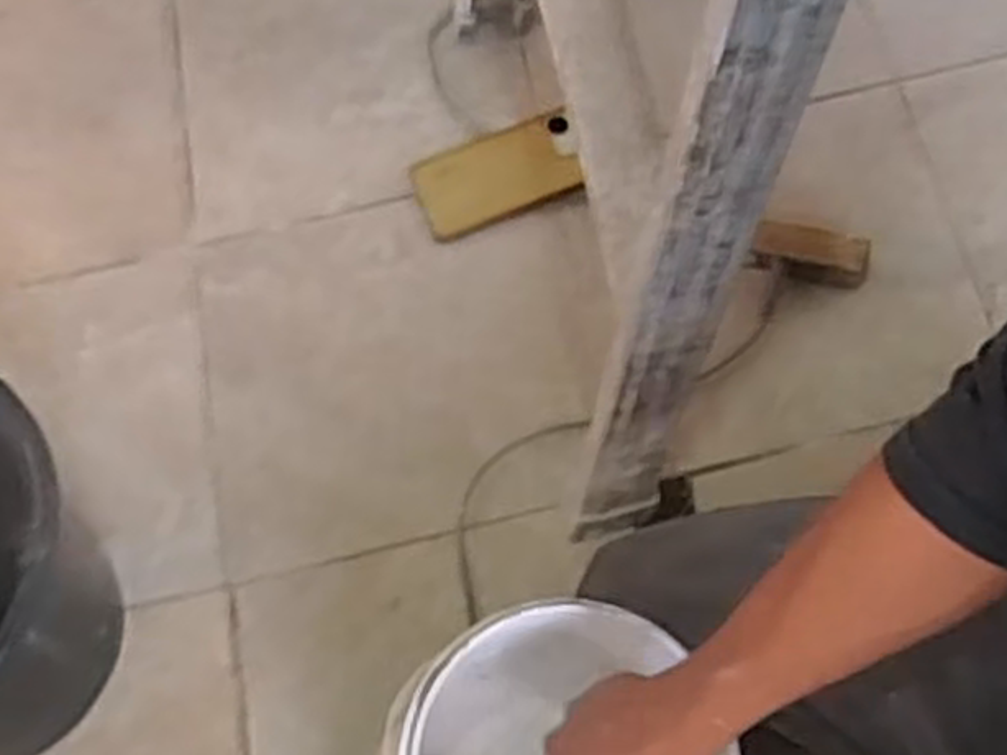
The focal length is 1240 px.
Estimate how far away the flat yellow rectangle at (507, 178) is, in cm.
104.1
